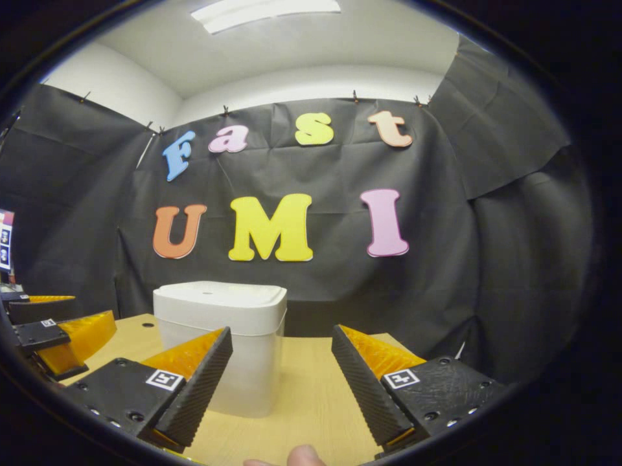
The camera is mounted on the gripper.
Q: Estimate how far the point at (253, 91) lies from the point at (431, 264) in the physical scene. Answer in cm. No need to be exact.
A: 203 cm
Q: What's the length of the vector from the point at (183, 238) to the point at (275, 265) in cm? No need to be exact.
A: 47 cm
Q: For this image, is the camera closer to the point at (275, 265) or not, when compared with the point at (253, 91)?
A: yes
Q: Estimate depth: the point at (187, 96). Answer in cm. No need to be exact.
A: 151 cm
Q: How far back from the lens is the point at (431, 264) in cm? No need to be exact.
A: 71 cm
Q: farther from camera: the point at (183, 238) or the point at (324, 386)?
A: the point at (183, 238)
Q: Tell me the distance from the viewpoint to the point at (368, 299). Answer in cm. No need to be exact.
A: 72 cm
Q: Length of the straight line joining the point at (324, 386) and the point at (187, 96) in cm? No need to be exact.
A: 287 cm
